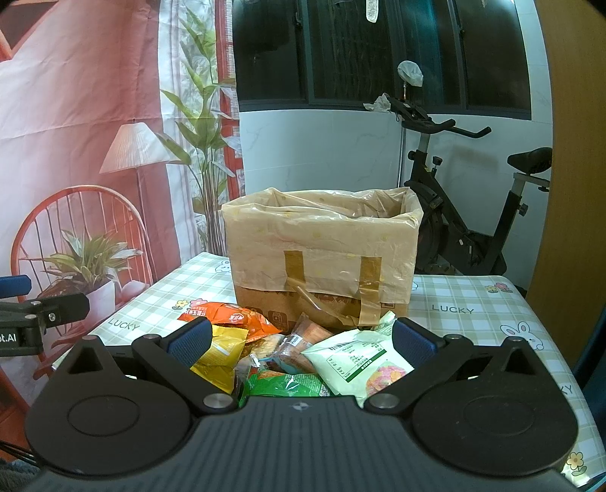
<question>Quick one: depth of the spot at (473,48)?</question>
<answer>~3.7 ft.</answer>
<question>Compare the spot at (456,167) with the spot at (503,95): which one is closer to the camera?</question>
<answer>The spot at (503,95).</answer>
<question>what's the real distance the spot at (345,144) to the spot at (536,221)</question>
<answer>~3.8 ft.</answer>
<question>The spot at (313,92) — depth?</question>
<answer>~4.9 ft.</answer>
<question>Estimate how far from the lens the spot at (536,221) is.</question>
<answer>~3.3 ft.</answer>
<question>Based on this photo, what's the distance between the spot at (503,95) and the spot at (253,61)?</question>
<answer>~4.6 ft.</answer>
